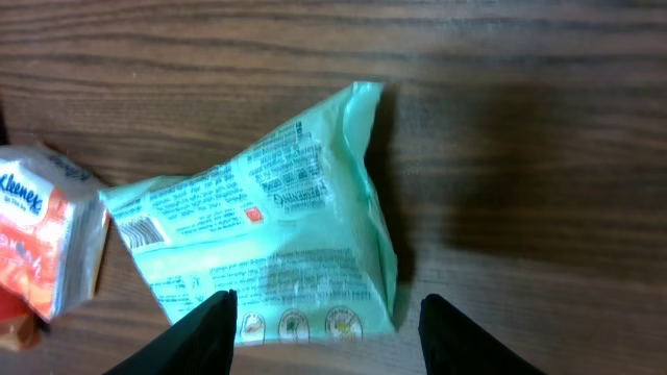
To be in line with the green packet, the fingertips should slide 22 mm to the left.
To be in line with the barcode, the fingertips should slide 75 mm to the left.
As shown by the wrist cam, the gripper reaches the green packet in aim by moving up.
